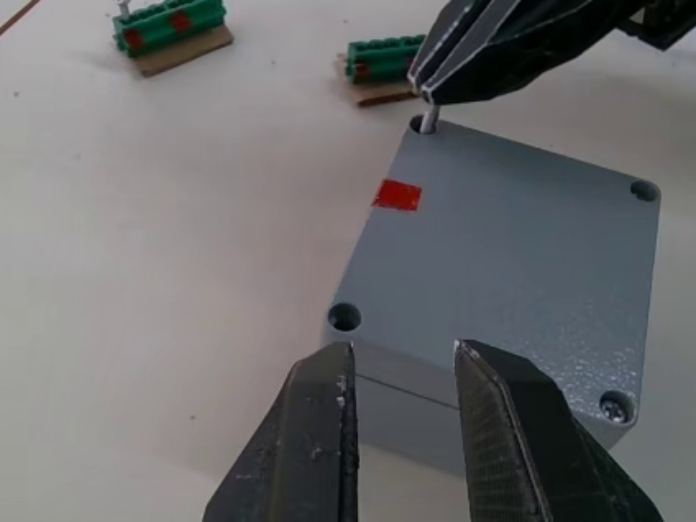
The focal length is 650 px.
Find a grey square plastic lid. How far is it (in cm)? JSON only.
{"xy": [524, 253], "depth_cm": 16.5}
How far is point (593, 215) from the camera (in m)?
0.172
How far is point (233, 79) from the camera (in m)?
0.275
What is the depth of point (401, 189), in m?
0.170
